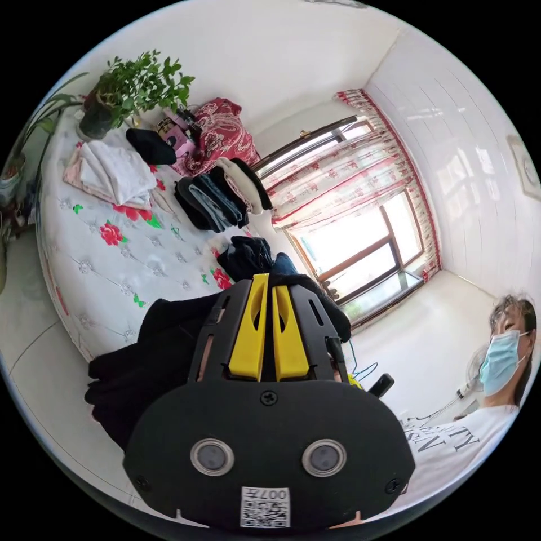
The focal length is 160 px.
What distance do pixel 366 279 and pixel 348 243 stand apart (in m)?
0.792

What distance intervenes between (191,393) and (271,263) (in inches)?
39.13

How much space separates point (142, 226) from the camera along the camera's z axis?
1.433 feet

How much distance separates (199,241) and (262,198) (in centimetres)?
43.8

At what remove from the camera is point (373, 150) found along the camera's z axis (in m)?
1.580

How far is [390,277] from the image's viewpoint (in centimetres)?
250.4

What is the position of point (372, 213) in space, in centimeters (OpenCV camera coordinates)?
(160.5, -97.1, 214.8)

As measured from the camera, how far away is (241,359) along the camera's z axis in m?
0.064

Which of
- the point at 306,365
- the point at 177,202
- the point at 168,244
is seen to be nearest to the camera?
the point at 306,365

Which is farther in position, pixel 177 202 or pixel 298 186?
pixel 298 186

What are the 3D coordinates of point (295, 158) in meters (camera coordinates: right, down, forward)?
(0.320, -1.691, 1.938)

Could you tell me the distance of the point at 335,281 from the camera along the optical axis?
2.680 m

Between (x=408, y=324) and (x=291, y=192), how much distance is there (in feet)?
8.564

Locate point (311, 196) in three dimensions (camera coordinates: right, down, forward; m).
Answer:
(0.516, -1.041, 1.956)

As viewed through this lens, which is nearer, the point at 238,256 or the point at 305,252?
the point at 238,256

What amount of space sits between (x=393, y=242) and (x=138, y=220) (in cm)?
318.2

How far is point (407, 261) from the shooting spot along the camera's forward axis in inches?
93.70

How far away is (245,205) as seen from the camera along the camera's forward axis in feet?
2.780

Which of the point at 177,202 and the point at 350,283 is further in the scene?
the point at 350,283

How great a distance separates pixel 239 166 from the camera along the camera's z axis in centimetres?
71.4

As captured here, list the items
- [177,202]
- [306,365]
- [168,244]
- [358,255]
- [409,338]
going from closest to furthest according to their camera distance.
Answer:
[306,365]
[168,244]
[177,202]
[409,338]
[358,255]

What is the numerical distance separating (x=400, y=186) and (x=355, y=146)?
3.019 ft

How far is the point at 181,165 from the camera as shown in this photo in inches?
35.15
